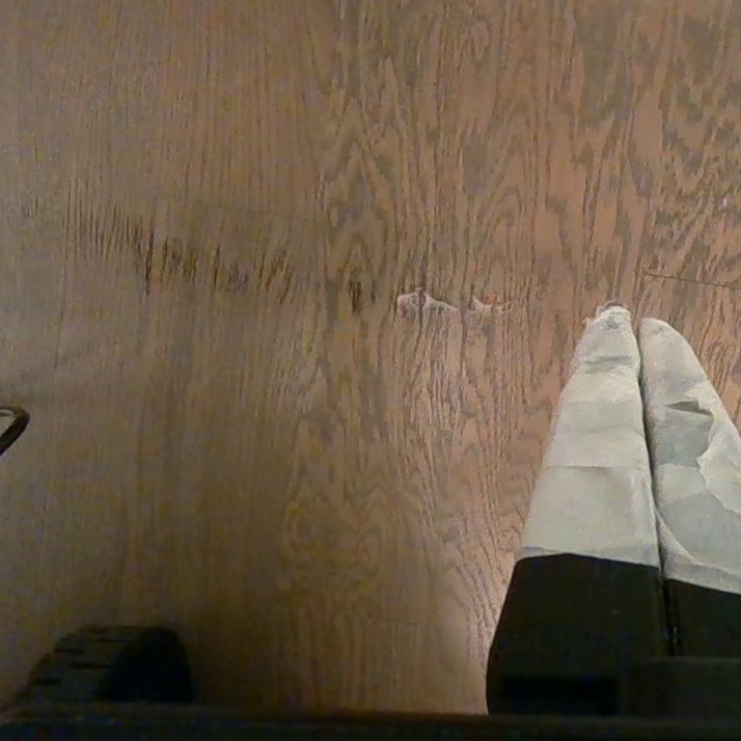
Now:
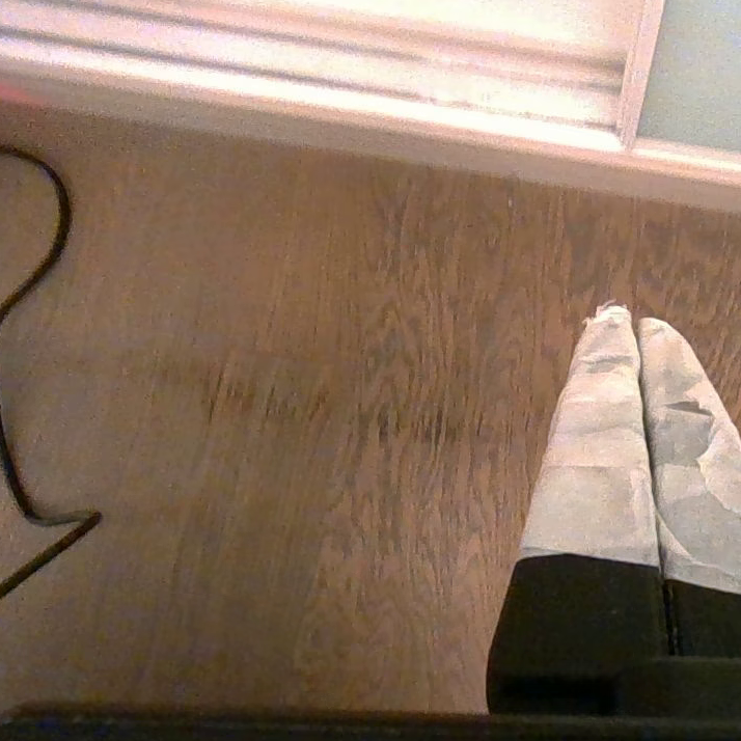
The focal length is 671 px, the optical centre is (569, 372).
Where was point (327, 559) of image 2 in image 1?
[305, 447]
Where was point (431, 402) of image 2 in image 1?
[411, 265]
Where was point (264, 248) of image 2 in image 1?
[181, 59]
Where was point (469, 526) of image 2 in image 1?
[464, 411]
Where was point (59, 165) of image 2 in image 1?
out of view
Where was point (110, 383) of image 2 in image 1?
[19, 242]
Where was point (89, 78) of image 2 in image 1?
out of view
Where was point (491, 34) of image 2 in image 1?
out of view
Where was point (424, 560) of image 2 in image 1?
[414, 449]
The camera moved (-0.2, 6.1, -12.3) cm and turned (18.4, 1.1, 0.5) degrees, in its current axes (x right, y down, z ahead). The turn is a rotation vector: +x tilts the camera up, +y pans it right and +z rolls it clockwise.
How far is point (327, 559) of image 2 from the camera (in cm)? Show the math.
In image 1: (305, 447)
Lens distortion: small
Without the rotation = (305, 447) rotated by (-18.4, -1.1, -0.5) degrees = (266, 686)
Disparity in y = 686 - 559 = 127 px
Pixels from centre = 686 - 372 = 314 px
Depth = (focal length * move down - pixels from centre * move ahead) / disparity = (671 * 6.1 - 314 * (-12.3)) / 127 = (4093.1 - (-3862.2)) / 127 = 7955.3 / 127 = 62.6 cm
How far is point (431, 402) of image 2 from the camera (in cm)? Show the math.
In image 1: (411, 265)
Lens distortion: small
Without the rotation = (411, 265) rotated by (-18.4, -1.1, -0.5) degrees = (397, 484)
Disparity in y = 484 - 402 = 82 px
Pixels from centre = 484 - 372 = 112 px
Depth = (focal length * move down - pixels from centre * move ahead) / disparity = (671 * 6.1 - 112 * (-12.3)) / 82 = (4093.1 - (-1377.6)) / 82 = 5470.7 / 82 = 66.7 cm
